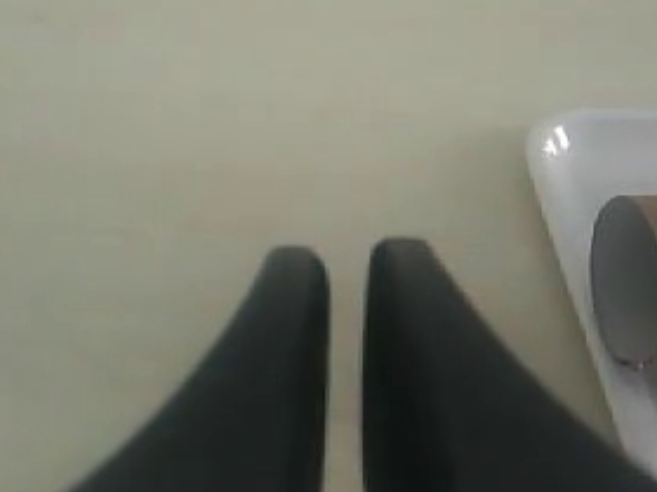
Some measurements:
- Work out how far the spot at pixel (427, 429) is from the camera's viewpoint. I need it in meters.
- 0.083 m.
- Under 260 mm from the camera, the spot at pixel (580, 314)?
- no
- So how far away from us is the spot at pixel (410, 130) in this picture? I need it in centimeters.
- Around 44.9 cm.
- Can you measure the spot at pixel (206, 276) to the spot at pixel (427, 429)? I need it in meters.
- Looks like 0.303 m.
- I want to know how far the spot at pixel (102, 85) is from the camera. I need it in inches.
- The spot at pixel (102, 85) sits about 18.2 in away.
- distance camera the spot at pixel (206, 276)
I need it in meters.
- Around 0.383 m.
